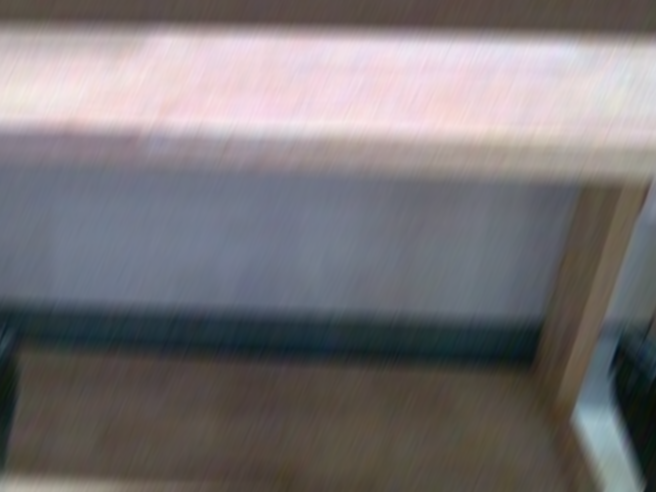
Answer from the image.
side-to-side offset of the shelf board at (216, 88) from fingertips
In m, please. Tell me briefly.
Probably 0.02m left.
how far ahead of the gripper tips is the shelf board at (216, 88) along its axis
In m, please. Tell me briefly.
The shelf board at (216, 88): 0.22m.
